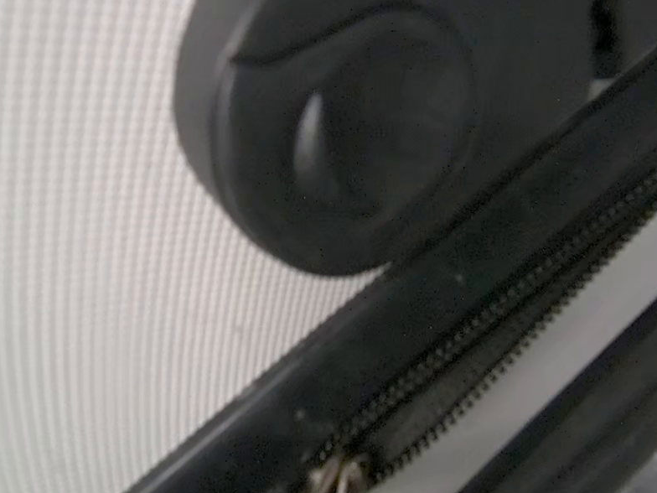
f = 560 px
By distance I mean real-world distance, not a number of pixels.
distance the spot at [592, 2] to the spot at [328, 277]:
4.6 cm.
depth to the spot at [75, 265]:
6.4 cm.
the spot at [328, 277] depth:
7.4 cm.
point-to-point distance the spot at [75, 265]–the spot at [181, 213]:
1.3 cm.
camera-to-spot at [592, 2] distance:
7.1 cm.
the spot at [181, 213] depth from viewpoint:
6.6 cm.
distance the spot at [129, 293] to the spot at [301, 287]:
2.3 cm.
